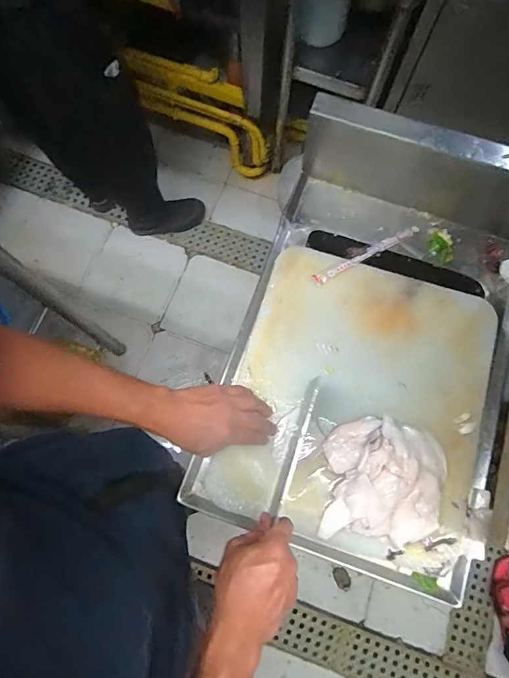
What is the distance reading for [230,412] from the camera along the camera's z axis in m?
0.53

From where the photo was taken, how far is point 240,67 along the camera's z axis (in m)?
1.17

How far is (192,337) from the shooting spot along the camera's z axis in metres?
1.41

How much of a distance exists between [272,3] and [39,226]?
1012 mm

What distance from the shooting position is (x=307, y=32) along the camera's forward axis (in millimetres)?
1059

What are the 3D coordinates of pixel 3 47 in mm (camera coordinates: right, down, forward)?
(-641, -745, 1068)

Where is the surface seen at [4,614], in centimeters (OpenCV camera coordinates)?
(-15.7, 17.4, 28.0)

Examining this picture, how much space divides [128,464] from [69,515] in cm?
12.1

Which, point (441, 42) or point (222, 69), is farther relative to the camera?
point (222, 69)

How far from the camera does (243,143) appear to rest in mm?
1384

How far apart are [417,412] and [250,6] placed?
1.01 metres

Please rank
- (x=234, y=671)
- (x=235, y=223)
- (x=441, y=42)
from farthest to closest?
(x=235, y=223) > (x=441, y=42) > (x=234, y=671)

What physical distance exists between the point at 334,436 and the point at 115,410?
29.0 centimetres

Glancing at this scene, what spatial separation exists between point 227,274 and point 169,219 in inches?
11.19

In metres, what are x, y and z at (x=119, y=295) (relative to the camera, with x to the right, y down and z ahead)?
(-0.454, -0.148, 1.440)

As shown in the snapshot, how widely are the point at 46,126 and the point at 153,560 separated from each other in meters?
1.39

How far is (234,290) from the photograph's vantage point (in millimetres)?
1442

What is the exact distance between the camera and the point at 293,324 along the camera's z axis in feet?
2.08

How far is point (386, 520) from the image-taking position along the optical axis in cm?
55.4

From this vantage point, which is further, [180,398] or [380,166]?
[380,166]

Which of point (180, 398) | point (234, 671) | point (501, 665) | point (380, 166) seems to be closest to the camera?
point (234, 671)

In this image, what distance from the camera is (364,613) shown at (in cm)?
121.4
